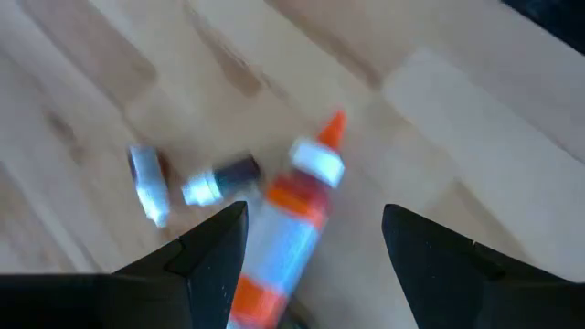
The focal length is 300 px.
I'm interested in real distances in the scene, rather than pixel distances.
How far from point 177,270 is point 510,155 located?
18.3 centimetres

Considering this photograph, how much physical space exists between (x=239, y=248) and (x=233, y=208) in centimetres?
1.3

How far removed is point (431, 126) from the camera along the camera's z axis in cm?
17.5

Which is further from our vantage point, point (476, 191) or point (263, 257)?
point (476, 191)

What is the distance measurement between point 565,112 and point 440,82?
0.069 metres

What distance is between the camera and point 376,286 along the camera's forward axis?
166 millimetres

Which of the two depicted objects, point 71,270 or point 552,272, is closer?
point 552,272

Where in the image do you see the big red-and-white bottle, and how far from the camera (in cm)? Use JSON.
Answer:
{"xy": [285, 232], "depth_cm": 14.6}

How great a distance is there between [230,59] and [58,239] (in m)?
0.171

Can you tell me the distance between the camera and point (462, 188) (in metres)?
0.167

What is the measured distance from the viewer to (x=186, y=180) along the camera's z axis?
193mm

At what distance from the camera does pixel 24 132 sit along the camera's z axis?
21.8 centimetres

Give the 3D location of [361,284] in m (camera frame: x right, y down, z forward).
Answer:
(0.038, 0.067, 0.168)

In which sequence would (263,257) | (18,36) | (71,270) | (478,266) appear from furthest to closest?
1. (18,36)
2. (71,270)
3. (263,257)
4. (478,266)

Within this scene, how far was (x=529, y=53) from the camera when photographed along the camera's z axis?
0.173 m

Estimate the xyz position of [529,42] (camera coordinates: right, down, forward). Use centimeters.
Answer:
(14.0, -7.4, 17.4)

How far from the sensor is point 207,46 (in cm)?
20.7

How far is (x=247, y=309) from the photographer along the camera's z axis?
0.469ft
